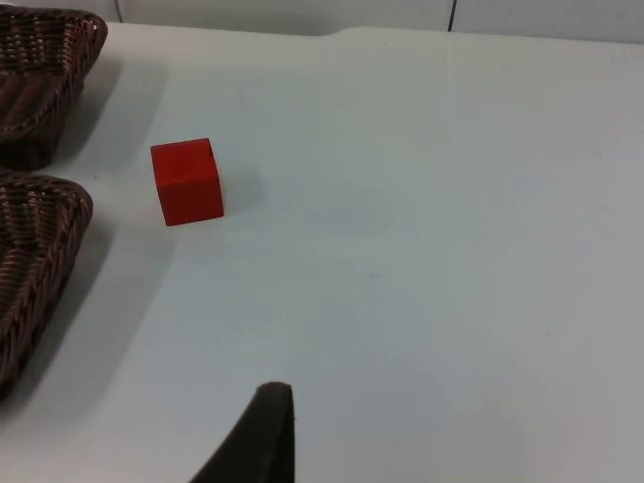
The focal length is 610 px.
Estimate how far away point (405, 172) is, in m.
0.564
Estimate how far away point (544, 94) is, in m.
0.644
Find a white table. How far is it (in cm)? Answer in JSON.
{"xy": [423, 220], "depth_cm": 52.5}
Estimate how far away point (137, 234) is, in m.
0.510
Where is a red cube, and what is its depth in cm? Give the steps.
Pixel: (186, 180)
Endpoints: (181, 142), (194, 221)
Span in pixels = √((194 − 181)² + (221 − 142)²) = 80 px
Physical span ≈ 6.7 cm
Depth = focal length × physical span ÷ span in pixels = 610 × 6.7 ÷ 80 = 51.1 cm
